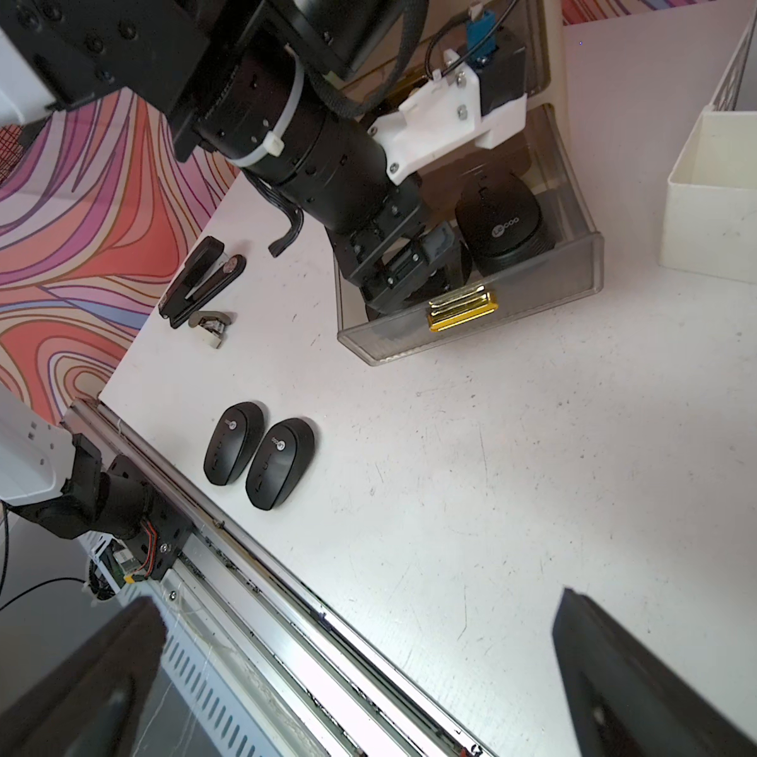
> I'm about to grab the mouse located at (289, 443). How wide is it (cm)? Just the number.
5.6
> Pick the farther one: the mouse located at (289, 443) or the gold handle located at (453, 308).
mouse
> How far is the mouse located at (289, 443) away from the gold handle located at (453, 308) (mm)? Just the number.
221
